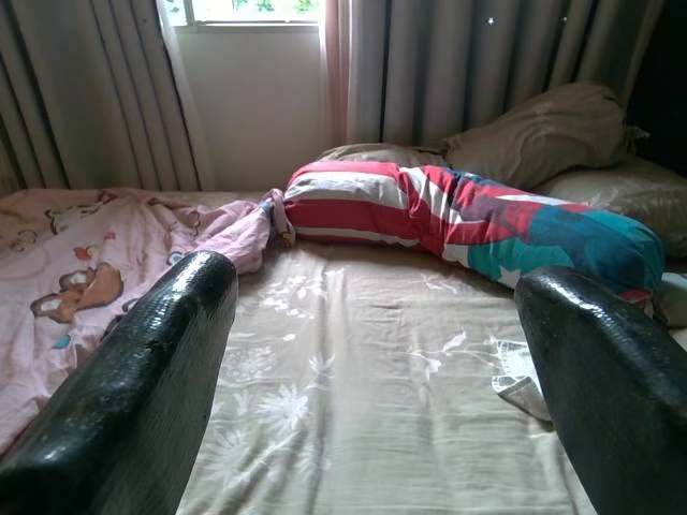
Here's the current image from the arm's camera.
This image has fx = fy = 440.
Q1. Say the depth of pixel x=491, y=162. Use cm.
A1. 112.0 cm

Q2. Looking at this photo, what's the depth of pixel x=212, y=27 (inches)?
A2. 49.3 in

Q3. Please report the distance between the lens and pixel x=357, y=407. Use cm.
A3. 63.9 cm

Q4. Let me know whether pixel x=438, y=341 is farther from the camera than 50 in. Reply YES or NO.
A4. NO

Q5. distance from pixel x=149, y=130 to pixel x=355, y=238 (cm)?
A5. 79.1 cm

